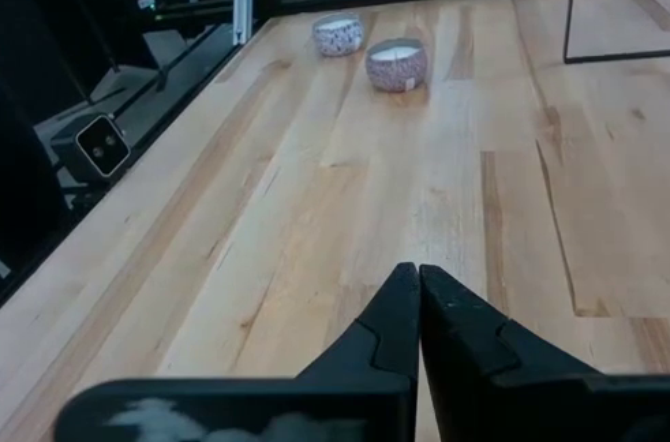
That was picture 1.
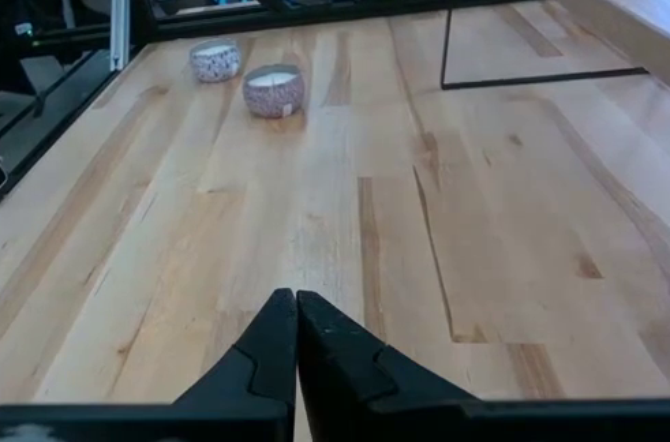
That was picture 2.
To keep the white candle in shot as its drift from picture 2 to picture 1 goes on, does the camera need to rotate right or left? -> right
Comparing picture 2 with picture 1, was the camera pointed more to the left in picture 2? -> no
